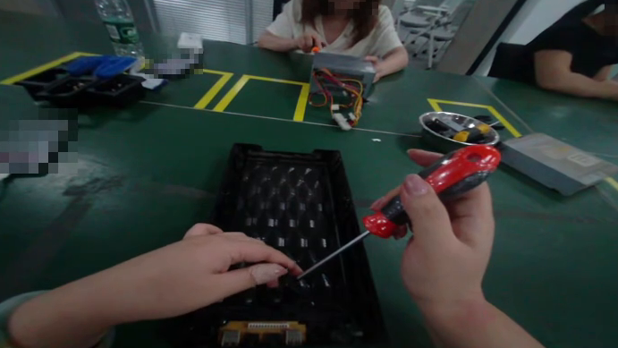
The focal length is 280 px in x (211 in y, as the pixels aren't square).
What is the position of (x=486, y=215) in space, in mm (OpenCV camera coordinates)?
(117, 37, 181)

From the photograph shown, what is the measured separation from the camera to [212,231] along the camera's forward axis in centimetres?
26.6

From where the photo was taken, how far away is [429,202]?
16.5cm

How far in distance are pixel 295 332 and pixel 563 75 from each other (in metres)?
1.462

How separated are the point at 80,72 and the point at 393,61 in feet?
2.822

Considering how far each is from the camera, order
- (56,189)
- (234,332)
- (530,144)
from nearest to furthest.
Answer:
1. (234,332)
2. (56,189)
3. (530,144)

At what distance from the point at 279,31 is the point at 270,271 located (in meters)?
1.199

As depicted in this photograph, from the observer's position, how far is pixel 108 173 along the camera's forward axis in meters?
0.411

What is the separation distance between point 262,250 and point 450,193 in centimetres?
15.5

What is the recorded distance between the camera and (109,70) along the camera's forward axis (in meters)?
0.601

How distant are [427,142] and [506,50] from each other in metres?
1.215

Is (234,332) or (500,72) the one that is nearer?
(234,332)

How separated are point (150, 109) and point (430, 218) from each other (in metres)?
0.631

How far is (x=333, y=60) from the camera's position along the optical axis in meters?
0.769

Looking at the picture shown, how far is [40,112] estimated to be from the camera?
0.529m

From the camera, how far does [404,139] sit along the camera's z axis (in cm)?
61.1

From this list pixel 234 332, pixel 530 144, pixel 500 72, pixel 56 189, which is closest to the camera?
pixel 234 332

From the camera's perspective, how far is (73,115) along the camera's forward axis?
0.522 meters

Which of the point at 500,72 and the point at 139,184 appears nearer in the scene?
the point at 139,184

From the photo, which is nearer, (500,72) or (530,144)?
(530,144)

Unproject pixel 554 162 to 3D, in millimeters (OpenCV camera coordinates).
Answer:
(463, -25, 531)

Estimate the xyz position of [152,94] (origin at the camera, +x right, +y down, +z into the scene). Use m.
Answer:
(-0.354, -0.233, 0.651)

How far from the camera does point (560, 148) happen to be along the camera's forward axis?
0.589 metres
